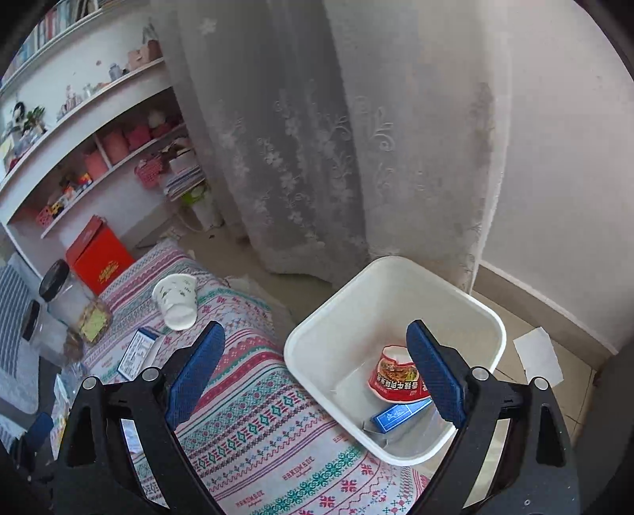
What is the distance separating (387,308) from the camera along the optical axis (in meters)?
0.401

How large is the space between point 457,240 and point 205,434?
0.396 metres

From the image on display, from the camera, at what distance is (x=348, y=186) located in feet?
1.008

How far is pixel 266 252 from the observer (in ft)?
2.092

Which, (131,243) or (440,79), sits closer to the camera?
(440,79)

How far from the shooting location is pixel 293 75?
291 millimetres

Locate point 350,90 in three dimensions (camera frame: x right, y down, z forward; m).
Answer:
(0.030, -0.152, 0.181)

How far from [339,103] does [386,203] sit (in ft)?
0.412

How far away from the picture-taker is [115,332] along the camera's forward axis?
0.330 metres

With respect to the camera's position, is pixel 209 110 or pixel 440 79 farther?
pixel 209 110

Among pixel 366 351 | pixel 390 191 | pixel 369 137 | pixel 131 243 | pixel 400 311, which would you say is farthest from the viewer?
pixel 131 243

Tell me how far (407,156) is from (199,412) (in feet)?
1.227

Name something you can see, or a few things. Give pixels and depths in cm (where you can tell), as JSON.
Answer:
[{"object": "white sheet", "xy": [539, 356]}, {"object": "paper cup", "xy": [176, 297], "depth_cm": 30.8}, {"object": "red noodle cup", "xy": [396, 376], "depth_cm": 38.8}, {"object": "flat box", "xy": [138, 352], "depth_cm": 28.1}, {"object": "blue carton", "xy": [396, 416], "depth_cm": 35.8}, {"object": "bin", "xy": [396, 269], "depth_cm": 34.5}]

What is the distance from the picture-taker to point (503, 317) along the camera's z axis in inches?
18.73

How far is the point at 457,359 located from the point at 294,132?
16.31 inches

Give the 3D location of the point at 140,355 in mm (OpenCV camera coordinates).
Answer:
(-270, 147, 278)

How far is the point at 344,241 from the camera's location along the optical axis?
41.7cm

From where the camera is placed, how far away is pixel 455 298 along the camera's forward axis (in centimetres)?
28.6
